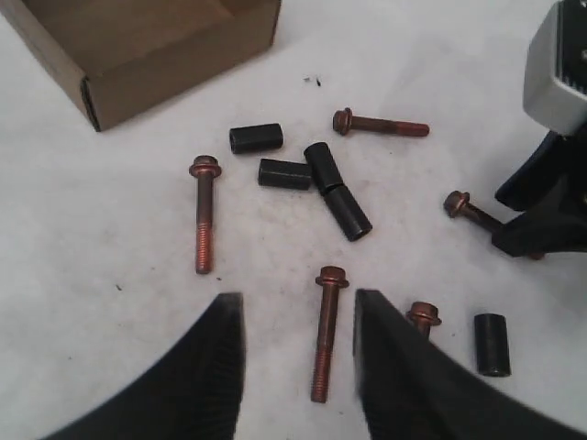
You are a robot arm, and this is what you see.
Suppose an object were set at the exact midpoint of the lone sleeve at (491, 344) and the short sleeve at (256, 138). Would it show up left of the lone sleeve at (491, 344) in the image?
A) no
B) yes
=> B
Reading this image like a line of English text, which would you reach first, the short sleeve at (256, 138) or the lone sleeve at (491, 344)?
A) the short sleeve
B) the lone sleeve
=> A
